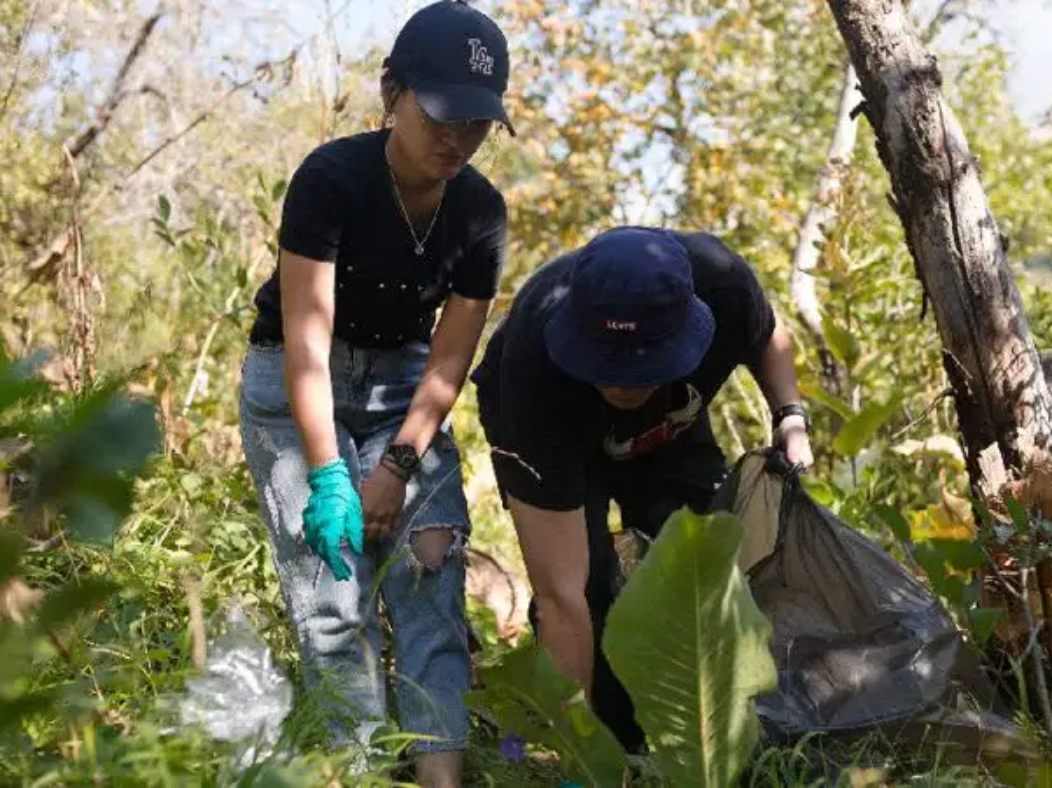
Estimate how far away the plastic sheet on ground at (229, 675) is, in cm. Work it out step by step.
Endpoints: (248, 617), (183, 726)
Real size ≈ 19.9 cm
Size in the image = √((248 − 183)² + (726 − 617)²) = 127 px
Focal length ≈ 1470 px
Distance from the camera = focal length × real size / size in the image = 1470 × 19.9 / 127 = 230.3 cm
